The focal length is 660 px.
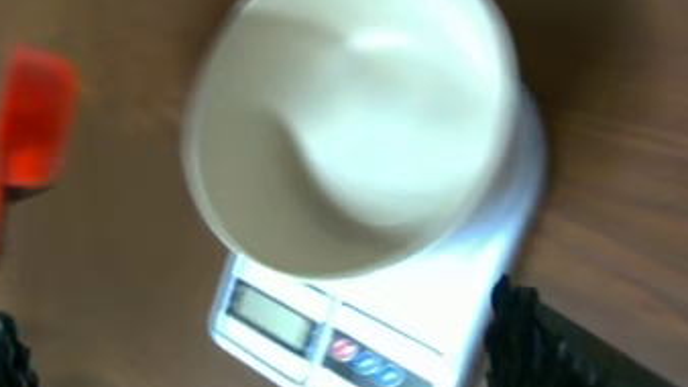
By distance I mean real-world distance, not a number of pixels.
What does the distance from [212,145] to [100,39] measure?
0.923 feet

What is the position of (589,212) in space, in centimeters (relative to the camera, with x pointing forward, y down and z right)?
(35.4, 0.8, 12.0)

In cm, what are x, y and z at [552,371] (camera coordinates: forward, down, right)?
(8.3, 2.0, 2.3)

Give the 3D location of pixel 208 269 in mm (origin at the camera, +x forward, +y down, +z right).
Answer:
(452, 52, -94)

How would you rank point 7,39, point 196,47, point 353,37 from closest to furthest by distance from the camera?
1. point 353,37
2. point 196,47
3. point 7,39

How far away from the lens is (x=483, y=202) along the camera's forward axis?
286mm

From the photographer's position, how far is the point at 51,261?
525 mm

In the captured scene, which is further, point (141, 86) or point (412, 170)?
point (141, 86)

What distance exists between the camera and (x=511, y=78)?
0.914 feet

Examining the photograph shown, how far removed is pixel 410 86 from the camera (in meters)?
0.367

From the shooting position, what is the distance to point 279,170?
1.229ft

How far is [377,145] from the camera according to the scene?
37.7 centimetres

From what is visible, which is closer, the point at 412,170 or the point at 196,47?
the point at 412,170

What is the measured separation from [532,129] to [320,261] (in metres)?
0.128

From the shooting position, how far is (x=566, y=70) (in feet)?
1.222

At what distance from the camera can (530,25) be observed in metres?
0.386

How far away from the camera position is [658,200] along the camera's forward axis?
34.1 centimetres

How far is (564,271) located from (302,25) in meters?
0.186

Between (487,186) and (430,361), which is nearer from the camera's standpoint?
(487,186)

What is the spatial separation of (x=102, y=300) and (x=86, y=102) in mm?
176

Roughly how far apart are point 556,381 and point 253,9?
0.299 m

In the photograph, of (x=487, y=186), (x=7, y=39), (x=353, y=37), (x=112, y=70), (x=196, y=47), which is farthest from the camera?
(x=7, y=39)

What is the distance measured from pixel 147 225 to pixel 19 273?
149 mm
